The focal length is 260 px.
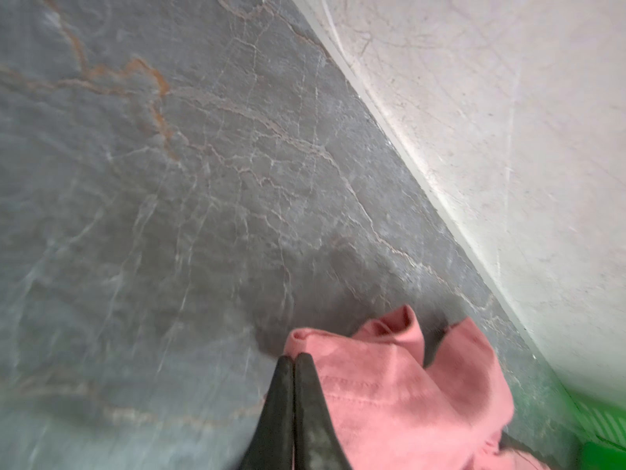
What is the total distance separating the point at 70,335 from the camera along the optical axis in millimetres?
76

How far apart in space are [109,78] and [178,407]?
0.358ft

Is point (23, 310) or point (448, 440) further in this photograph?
point (448, 440)

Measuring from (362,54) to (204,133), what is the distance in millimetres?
105

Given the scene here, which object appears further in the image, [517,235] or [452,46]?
[517,235]

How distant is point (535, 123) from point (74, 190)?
0.697 feet

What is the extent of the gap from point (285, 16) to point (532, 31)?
0.11 meters

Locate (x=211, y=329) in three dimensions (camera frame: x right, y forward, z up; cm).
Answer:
(-4.0, 10.2, -3.4)

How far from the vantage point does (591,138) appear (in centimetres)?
14.5

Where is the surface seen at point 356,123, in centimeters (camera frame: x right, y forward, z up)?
(2.3, 14.5, 5.8)

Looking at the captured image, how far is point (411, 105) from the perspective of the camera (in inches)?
6.70

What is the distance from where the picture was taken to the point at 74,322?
7.7 cm

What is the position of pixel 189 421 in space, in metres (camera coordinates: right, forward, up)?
(-0.047, 0.098, -0.065)

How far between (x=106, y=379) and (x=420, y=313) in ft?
0.57

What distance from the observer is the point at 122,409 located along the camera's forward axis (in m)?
0.09

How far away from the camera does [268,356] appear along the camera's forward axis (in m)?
0.12

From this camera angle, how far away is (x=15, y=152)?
0.219 ft

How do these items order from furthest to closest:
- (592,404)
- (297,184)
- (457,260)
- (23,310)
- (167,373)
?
(592,404) → (457,260) → (297,184) → (167,373) → (23,310)

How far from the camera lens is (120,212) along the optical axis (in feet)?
0.27

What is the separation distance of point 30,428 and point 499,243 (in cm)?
30.3

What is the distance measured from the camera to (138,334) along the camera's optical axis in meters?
0.09

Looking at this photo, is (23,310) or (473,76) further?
(473,76)

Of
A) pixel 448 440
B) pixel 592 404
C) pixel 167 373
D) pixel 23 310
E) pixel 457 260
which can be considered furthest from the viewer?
pixel 592 404
